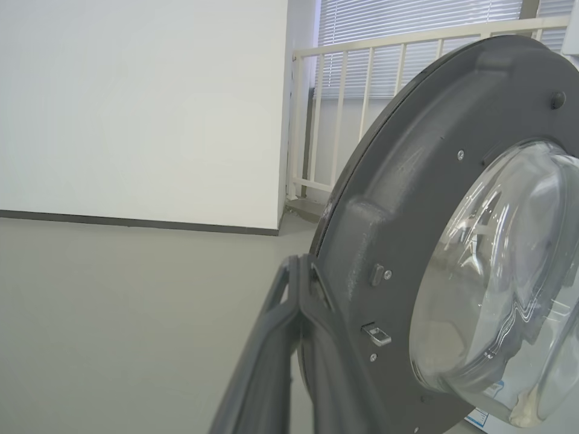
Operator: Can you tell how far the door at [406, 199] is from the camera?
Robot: 0.19 meters
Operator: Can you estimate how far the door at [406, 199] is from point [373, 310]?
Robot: 0.08 meters
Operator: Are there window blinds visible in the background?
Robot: Yes, there are.
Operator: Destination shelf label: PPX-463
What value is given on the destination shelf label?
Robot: PPX-463
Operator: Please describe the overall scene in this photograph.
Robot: A round, dark grey appliance door with a clear, bowl-shaped centre stands open on the right, with dark gripper fingers in the foreground. Behind it are a plain white wall, a smooth grey floor and a white railing in front of a window with blinds.
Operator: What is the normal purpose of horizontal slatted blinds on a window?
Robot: They are normally used to control the amount of light entering a room and to provide privacy.
